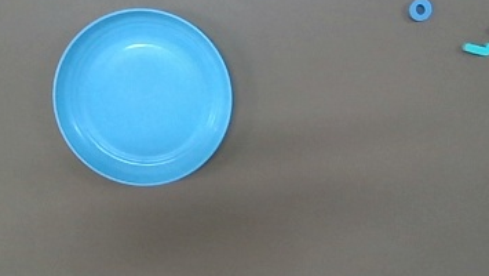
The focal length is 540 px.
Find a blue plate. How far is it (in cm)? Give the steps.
Pixel: (141, 95)
Endpoints: (79, 33), (205, 160)
Size in the image = sqrt((205 - 79)**2 + (160 - 33)**2) = 179 px
Physical size ~ 19.7 cm
Depth = focal length * physical size / size in the image = 540 * 19.7 / 179 = 59.4 cm
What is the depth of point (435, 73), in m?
0.609
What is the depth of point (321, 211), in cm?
63.3
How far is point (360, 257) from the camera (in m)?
0.642
